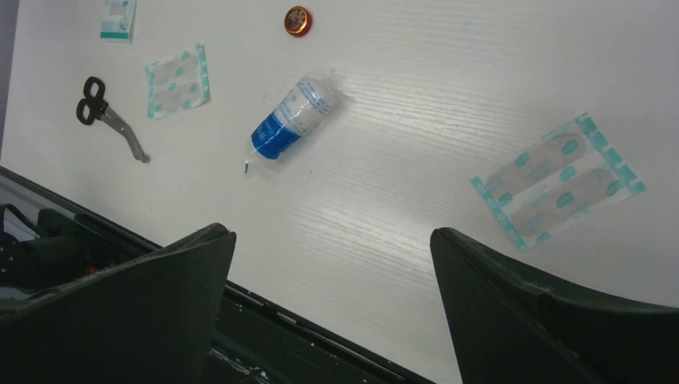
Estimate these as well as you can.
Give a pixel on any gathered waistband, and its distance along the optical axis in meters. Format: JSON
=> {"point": null, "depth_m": null}
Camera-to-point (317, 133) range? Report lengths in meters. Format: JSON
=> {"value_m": 0.32}
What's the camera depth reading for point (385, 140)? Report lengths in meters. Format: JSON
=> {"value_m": 0.29}
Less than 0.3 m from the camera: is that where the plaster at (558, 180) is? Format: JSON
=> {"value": true}
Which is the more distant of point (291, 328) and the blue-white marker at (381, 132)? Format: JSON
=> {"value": null}
